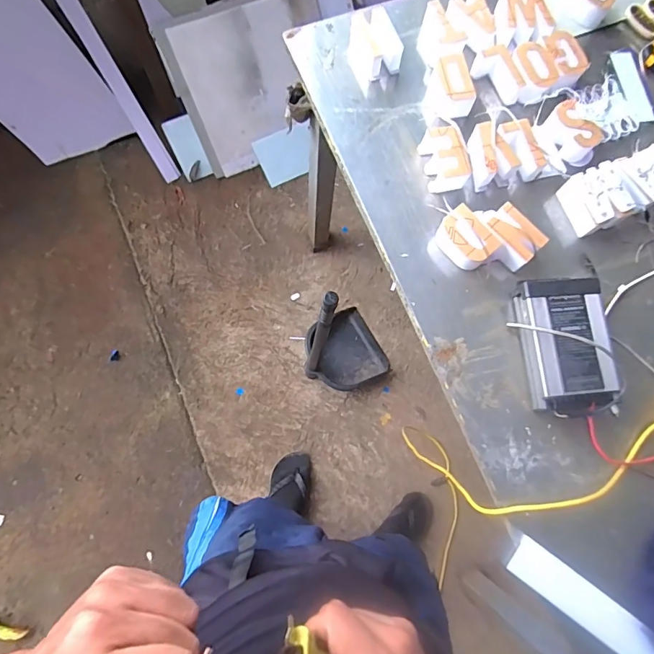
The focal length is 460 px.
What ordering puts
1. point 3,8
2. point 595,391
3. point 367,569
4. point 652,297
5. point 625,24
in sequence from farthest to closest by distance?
point 3,8, point 625,24, point 652,297, point 595,391, point 367,569

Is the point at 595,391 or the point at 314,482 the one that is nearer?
the point at 595,391

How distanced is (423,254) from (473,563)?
988 millimetres

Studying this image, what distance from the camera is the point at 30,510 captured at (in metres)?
1.294

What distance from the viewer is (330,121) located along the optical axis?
74.2 centimetres

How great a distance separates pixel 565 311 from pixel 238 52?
1264 millimetres

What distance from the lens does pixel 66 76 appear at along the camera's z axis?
54.46 inches

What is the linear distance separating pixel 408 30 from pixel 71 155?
1228mm

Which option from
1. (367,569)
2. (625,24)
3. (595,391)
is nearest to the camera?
(367,569)

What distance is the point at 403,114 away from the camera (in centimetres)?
74.3

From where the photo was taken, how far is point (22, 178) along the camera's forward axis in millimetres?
1540

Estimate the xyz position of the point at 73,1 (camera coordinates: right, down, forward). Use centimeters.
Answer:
(-64.4, -83.3, 121.1)

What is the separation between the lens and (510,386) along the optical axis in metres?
0.644

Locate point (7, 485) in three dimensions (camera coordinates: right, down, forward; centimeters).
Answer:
(-87.4, 43.6, 131.5)

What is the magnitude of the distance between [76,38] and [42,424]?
106.8 centimetres

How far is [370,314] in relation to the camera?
1.441 m

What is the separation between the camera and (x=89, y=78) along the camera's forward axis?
1.399 m

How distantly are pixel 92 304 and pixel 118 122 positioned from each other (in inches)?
23.57

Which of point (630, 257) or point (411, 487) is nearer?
point (630, 257)

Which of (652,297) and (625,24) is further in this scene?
(625,24)

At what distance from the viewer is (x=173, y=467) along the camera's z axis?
133.5cm

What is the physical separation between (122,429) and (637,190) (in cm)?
135.1

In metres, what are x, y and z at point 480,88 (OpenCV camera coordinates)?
(0.262, -0.406, 0.770)
